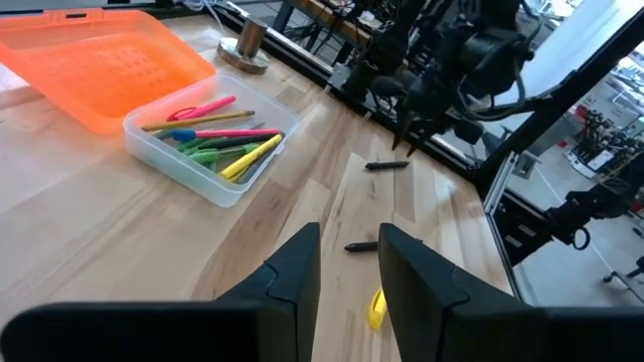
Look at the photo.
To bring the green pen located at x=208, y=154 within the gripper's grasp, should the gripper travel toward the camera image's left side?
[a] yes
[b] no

[a] yes

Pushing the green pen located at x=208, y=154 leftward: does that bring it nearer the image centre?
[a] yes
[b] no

[b] no

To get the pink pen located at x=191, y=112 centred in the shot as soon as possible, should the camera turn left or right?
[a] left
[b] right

[a] left

